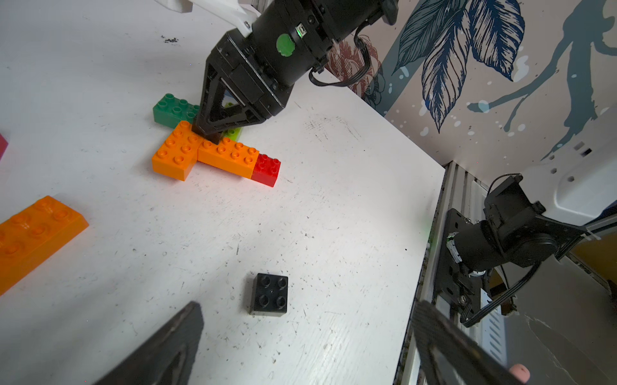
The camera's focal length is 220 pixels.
For someone behind the camera facing the same way, is the outer orange brick near (174, 159) on their left-hand side?
yes
Would a small leftward step of the gripper, as seen by the wrist camera, shrink its side-to-side gap to the outer orange brick near (174, 159)?
yes
In top-left-origin pixel coordinates, would checking whether the y of the black square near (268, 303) is below the y of the outer orange brick near (174, 159) numerically return true?
no
In top-left-origin pixel coordinates, would checking whether the y of the black square exceeds the y of the outer orange brick near (174, 159) return true?
yes
